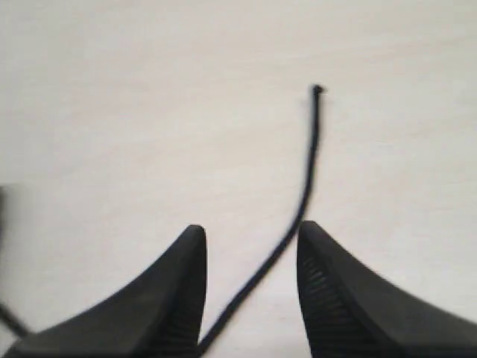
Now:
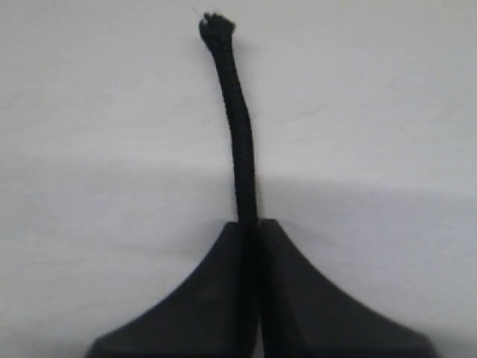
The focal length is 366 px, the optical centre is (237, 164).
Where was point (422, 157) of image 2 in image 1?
[327, 144]
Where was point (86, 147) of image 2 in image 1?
[189, 162]
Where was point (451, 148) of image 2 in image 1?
[338, 139]
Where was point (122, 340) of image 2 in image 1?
on the gripper
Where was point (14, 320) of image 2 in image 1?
[164, 235]
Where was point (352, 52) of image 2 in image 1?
[293, 111]
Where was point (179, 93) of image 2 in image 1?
[225, 136]
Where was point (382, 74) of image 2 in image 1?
[306, 117]
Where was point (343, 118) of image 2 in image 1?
[293, 135]
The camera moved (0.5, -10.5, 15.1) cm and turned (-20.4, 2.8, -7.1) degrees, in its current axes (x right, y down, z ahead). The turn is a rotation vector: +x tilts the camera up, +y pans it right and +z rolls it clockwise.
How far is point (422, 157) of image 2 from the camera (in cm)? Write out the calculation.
Match in image 1: (327, 144)
Lens distortion: small
Without the rotation = (327, 144) rotated by (20.4, -2.8, 7.1) degrees = (325, 18)
Shift in y = 18 - 157 = -139 px
Pixels from centre = 18 - 164 = -146 px
Depth = (focal length * move down - pixels from centre * move ahead) / shift = (366 * (-10.5) - (-146) * 15.1) / (-139) = (-3843 - (-2204.6)) / (-139) = -1638.4 / (-139) = 11.8 cm
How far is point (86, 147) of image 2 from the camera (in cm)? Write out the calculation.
Match in image 1: (189, 162)
Lens distortion: small
Without the rotation = (189, 162) rotated by (20.4, -2.8, 7.1) degrees = (176, 17)
Shift in y = 17 - 147 = -130 px
Pixels from centre = 17 - 164 = -147 px
Depth = (focal length * move down - pixels from centre * move ahead) / shift = (366 * (-10.5) - (-147) * 15.1) / (-130) = (-3843 - (-2219.7)) / (-130) = -1623.3 / (-130) = 12.5 cm
